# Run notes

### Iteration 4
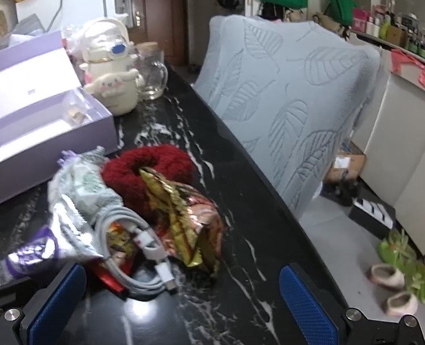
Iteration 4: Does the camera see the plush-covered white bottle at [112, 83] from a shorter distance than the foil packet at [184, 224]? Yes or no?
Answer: No.

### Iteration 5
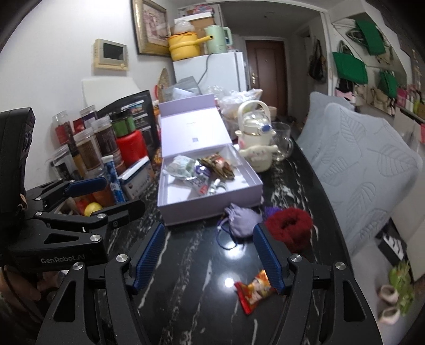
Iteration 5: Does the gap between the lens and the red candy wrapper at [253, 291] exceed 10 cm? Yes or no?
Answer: Yes.

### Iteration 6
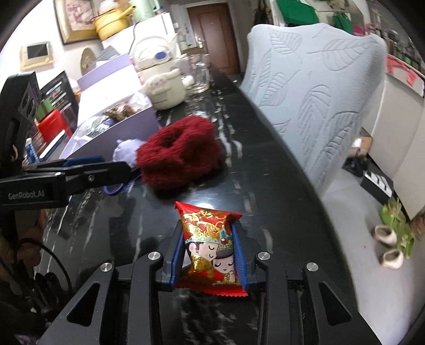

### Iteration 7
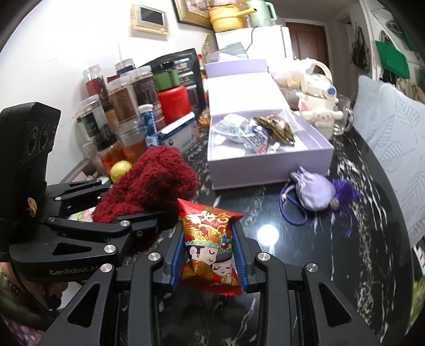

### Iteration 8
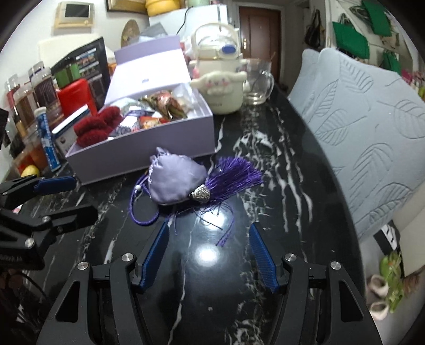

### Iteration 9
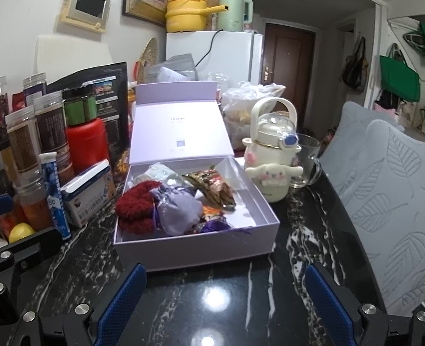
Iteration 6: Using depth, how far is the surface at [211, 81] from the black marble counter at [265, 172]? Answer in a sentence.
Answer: The estimated distance from the black marble counter at [265, 172] to the surface at [211, 81] is 45.5 cm.
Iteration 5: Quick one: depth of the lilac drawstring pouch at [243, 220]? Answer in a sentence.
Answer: The lilac drawstring pouch at [243, 220] lies at roughly 28.8 cm from the camera.
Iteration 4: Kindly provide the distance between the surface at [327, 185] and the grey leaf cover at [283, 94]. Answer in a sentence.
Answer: distance from the surface at [327, 185] to the grey leaf cover at [283, 94] is roughly 116.7 cm
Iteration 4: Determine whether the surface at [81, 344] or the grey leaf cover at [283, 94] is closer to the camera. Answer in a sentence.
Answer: In the comparison between the surface at [81, 344] and the grey leaf cover at [283, 94], the closer to the camera is the surface at [81, 344].
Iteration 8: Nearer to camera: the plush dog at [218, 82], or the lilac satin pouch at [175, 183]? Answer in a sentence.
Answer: Of the plush dog at [218, 82] and the lilac satin pouch at [175, 183], the shallower in depth is the lilac satin pouch.
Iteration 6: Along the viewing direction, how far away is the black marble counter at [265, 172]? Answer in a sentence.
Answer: The picture puts the black marble counter at [265, 172] at a depth of 17.4 cm.
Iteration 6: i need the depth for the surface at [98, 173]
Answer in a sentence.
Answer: The surface at [98, 173] appears at a camera distance of 9.9 cm.
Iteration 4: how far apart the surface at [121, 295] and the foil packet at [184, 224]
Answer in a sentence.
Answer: Measured in 3D, the distance from the surface at [121, 295] to the foil packet at [184, 224] is 8.2 cm.
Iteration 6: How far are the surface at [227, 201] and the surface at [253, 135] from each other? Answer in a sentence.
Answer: distance from the surface at [227, 201] to the surface at [253, 135] is roughly 11.6 cm
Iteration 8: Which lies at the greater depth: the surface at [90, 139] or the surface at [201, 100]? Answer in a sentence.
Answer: Comparing the surface at [201, 100] and the surface at [90, 139], the more distant object is the surface at [201, 100].
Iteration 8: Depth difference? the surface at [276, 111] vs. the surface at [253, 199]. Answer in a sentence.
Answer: Taking the surface at [253, 199] as the reference, the surface at [276, 111] is farther away by 15.6 cm.
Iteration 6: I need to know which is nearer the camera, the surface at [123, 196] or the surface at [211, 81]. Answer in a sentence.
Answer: Comparing the surface at [123, 196] with the surface at [211, 81], the nearer to the camera is the surface at [123, 196].
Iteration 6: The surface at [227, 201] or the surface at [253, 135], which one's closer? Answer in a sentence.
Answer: Of the two, the surface at [253, 135] and the surface at [227, 201], the one nearest the camera is the surface at [227, 201].
